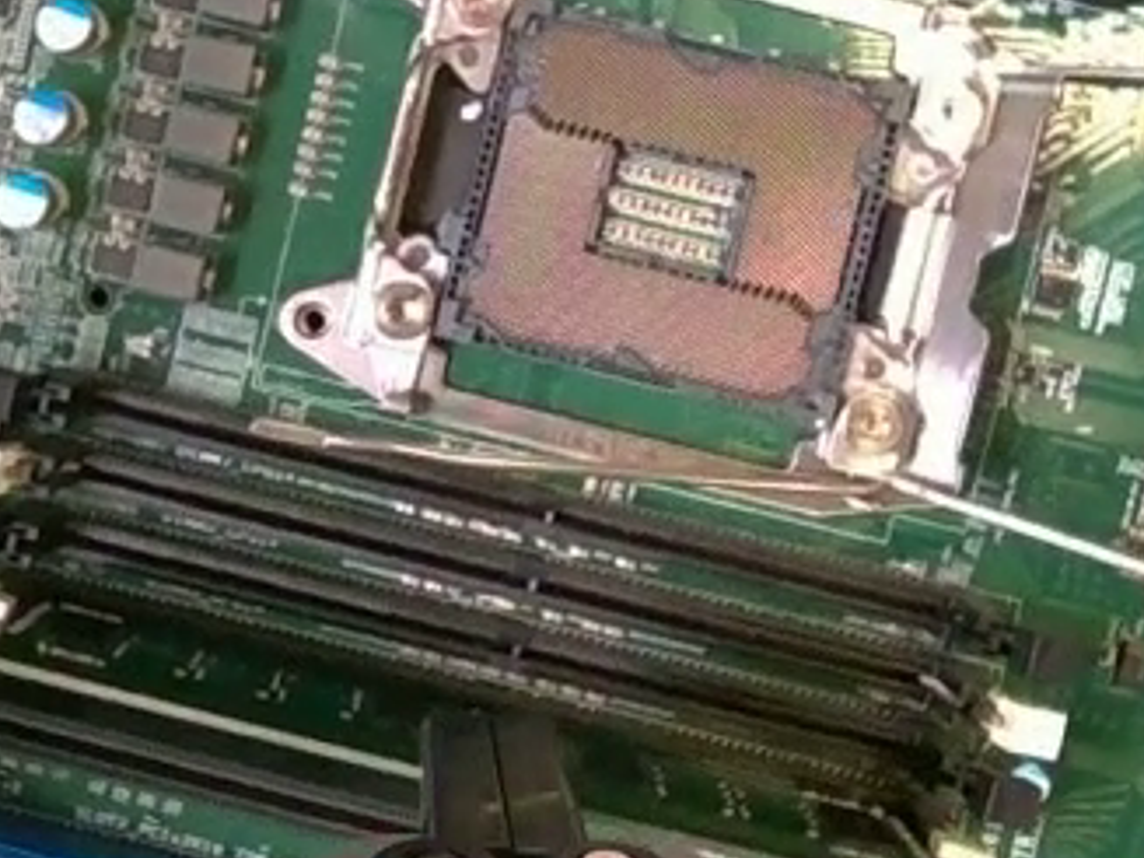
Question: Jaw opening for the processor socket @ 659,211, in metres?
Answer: Looks like 0.057 metres.

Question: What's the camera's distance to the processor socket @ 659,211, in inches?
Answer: Maybe 8.0 inches.

